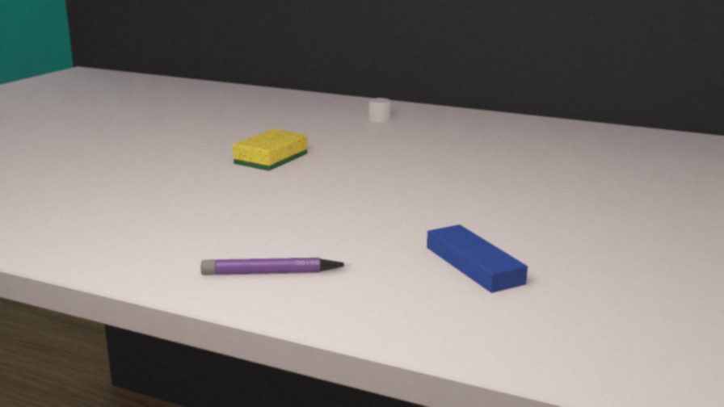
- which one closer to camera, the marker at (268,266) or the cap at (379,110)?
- the marker
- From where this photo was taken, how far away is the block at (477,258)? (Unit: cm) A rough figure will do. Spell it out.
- sixty-six centimetres
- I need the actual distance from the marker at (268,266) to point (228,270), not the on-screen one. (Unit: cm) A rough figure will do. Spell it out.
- three centimetres
